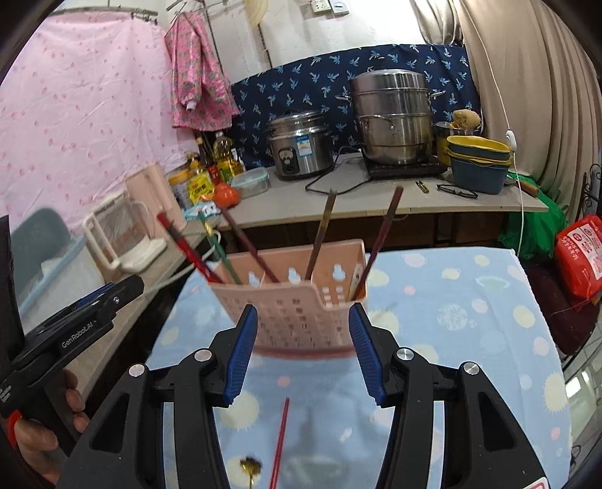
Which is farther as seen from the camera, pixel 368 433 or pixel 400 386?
pixel 368 433

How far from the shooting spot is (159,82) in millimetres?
749

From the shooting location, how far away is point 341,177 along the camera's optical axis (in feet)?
2.712

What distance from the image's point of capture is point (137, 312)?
15.71 inches

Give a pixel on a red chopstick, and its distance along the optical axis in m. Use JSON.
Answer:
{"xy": [279, 439], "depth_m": 0.214}

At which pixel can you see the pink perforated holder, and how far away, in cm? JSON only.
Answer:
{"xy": [297, 301], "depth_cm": 24.4}

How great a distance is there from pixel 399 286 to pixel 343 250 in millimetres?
172

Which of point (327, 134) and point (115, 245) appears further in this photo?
point (327, 134)

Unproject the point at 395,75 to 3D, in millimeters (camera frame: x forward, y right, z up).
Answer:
(499, 274, 527)

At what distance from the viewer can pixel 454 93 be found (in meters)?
0.667

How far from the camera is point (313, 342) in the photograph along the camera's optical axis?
28.9 centimetres

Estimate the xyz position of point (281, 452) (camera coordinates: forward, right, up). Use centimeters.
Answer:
(20.0, -2.5, -23.6)

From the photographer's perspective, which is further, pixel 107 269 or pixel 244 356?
pixel 107 269

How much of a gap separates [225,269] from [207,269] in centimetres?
3.8

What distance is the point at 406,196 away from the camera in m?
0.595

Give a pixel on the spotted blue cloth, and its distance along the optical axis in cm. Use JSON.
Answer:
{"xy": [470, 324], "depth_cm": 27.2}

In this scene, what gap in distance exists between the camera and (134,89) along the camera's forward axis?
63.1 cm

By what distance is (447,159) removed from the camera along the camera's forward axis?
28.31 inches

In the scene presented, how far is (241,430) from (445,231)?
789mm

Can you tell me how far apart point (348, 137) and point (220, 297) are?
3.401ft
